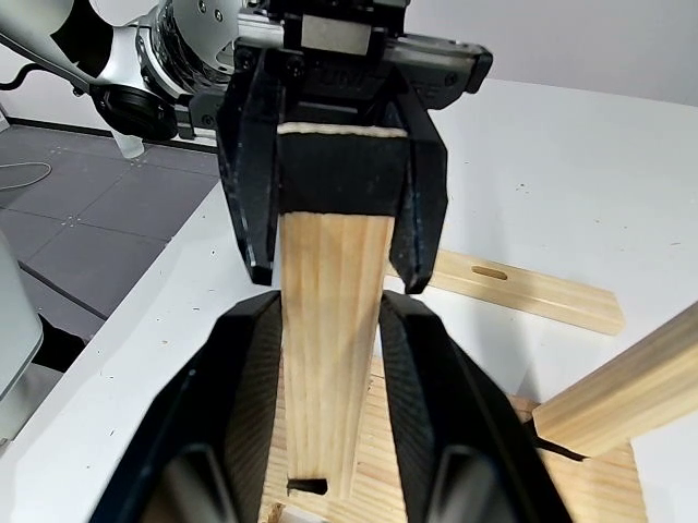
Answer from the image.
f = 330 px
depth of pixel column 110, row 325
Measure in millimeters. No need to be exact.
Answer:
279mm
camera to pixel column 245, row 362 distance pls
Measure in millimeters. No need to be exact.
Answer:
66mm
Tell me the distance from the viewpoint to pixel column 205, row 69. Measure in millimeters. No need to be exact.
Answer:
227mm
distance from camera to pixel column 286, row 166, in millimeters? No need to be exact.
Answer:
87mm
